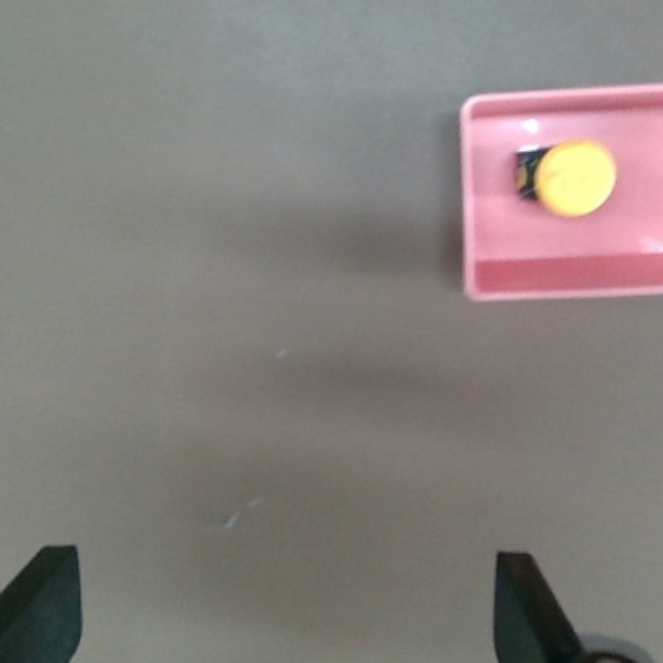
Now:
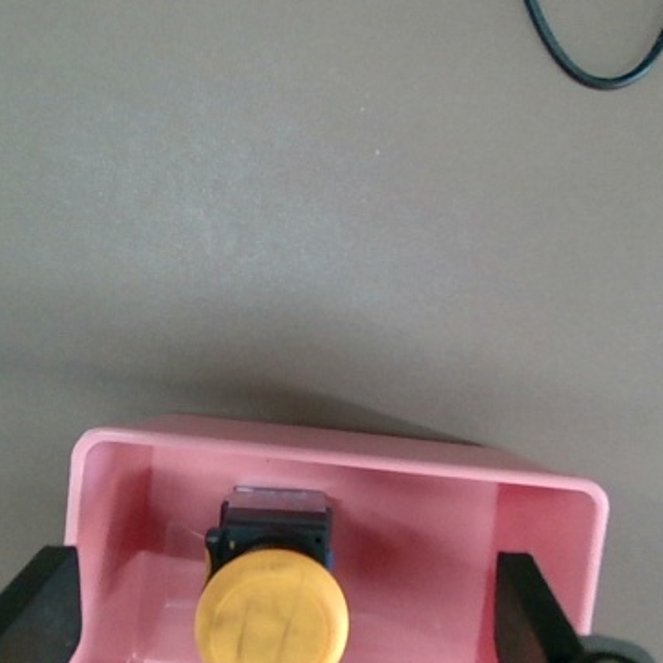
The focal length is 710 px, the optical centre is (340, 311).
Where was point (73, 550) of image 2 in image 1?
on the gripper
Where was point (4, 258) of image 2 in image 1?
[365, 38]
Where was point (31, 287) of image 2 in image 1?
[384, 52]
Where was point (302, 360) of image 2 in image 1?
[547, 66]
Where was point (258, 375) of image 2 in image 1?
[522, 80]
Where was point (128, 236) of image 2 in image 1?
[434, 10]
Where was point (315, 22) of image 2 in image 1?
out of view
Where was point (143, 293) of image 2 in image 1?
[448, 43]
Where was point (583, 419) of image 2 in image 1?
out of view
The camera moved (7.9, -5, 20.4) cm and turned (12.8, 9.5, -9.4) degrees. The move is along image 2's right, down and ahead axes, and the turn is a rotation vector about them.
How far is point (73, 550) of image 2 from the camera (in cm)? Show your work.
Same point in image 1: it moves with the camera, so can't triangulate
Depth by eye ≈ 14.8 cm
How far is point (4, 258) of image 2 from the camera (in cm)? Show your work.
Same point in image 1: (365, 38)
Lens distortion: small
Without the rotation = (365, 38) rotated by (-12.8, -9.5, 9.4) degrees = (278, 205)
Shift in x = 278 - 4 = 274 px
Pixels from centre = 278 - 340 = -62 px
Depth = (focal length · move right - pixels from centre · move ahead) / shift = (710 · 7.9 - (-62) · 20.4) / 274 = (5609 - (-1264.8)) / 274 = 6873.8 / 274 = 25.1 cm
